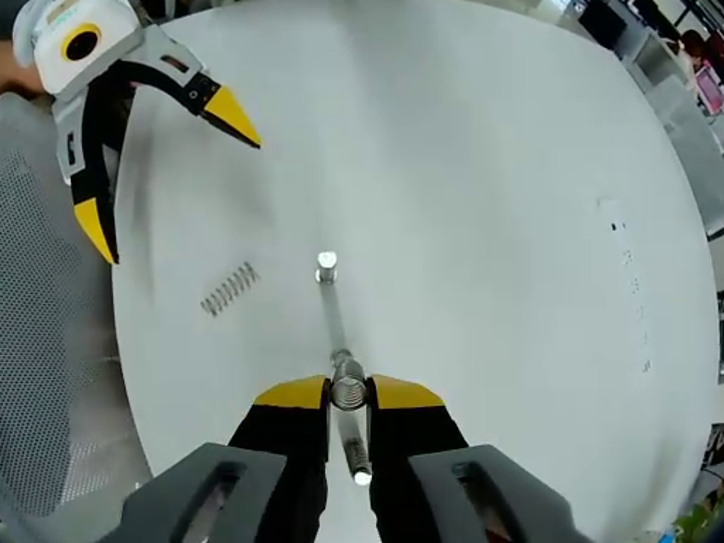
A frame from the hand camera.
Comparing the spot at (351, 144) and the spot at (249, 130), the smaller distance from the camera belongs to the spot at (249, 130).
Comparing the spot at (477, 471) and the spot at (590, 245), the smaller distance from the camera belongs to the spot at (477, 471).
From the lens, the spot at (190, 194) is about 9.3 inches away.
